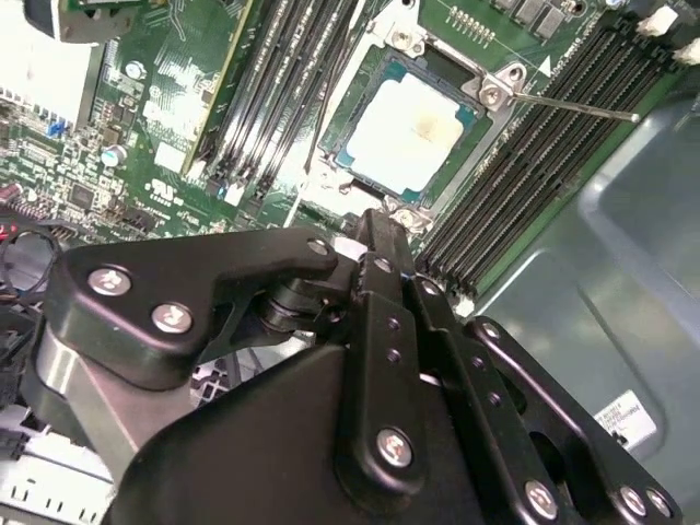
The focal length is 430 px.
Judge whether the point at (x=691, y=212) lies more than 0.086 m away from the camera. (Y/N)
Y
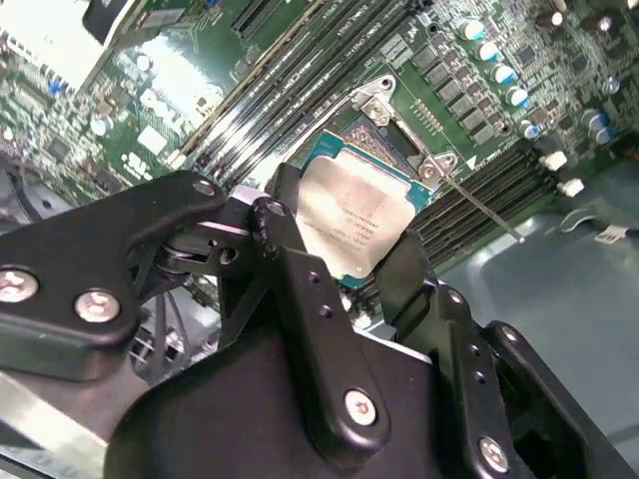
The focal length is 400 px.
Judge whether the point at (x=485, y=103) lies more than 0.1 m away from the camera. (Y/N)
Y
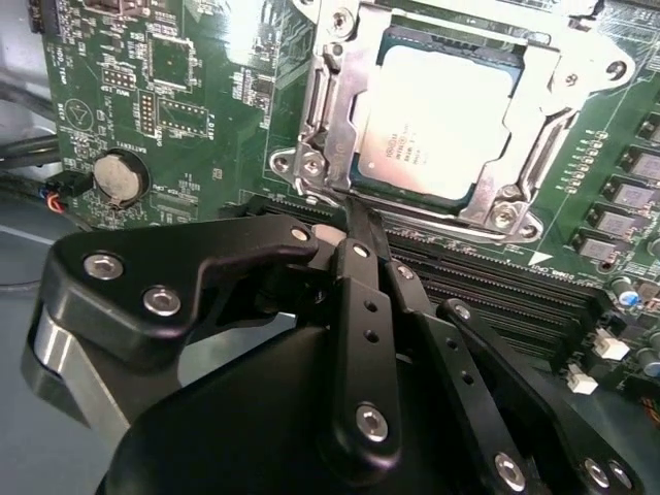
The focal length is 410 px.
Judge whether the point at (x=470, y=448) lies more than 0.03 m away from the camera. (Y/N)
Y
